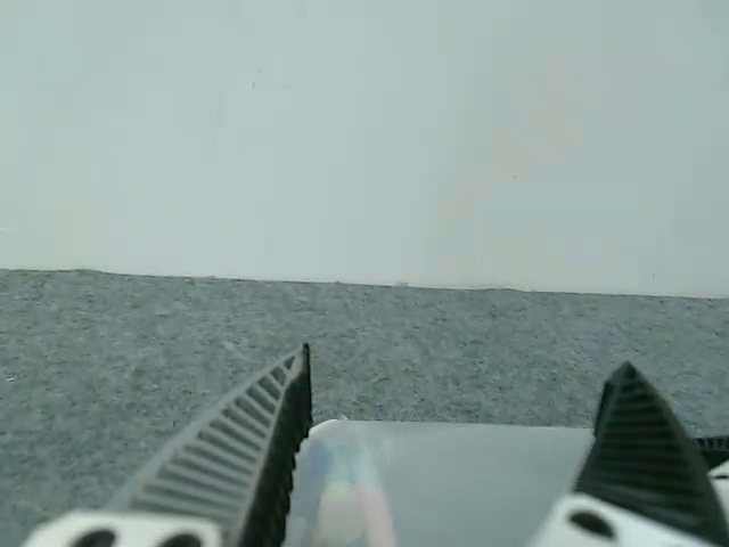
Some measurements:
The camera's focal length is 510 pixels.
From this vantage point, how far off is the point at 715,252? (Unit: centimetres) 55.1 cm
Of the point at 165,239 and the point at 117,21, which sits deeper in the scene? the point at 165,239
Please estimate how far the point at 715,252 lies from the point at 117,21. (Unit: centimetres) 60.3 cm
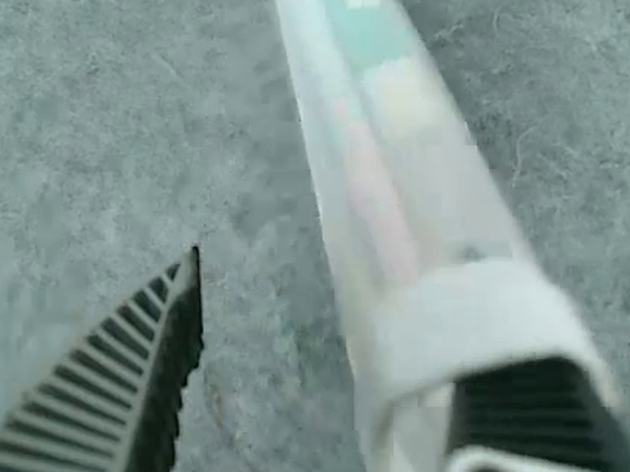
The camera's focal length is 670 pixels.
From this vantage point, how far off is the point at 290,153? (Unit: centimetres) 27.1 cm
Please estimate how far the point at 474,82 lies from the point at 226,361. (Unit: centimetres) 15.4 cm
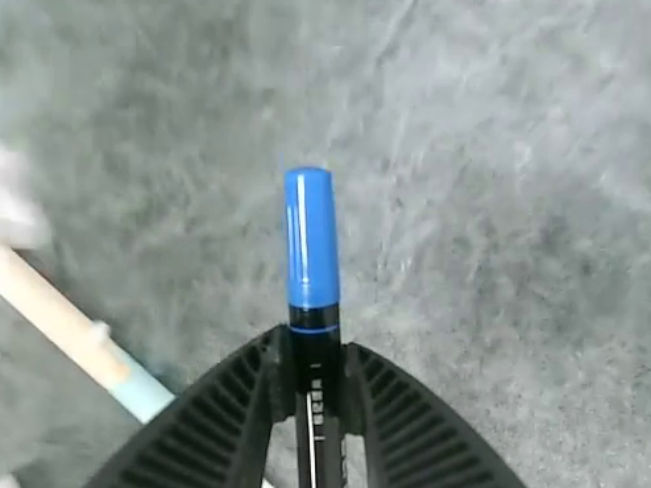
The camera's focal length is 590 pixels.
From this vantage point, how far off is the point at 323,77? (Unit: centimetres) 18.9 cm
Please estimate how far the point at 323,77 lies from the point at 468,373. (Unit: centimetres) 10.4 cm
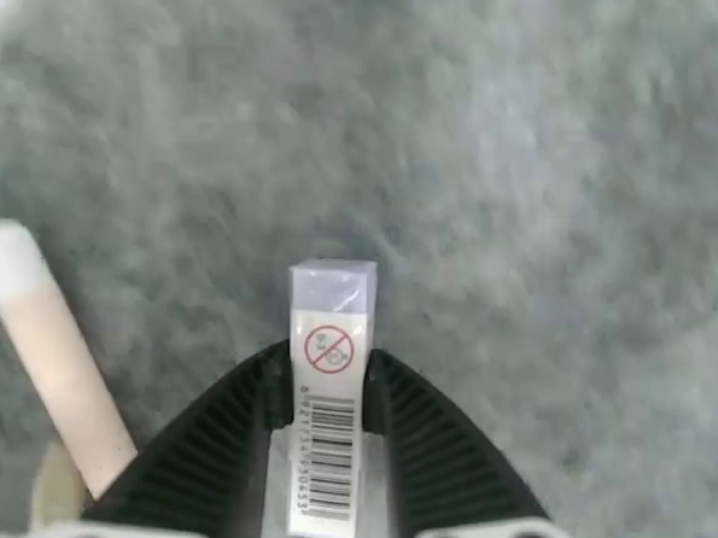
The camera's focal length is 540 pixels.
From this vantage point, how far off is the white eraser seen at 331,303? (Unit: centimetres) 11.2 cm
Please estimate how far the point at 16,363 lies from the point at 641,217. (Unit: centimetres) 14.8 cm
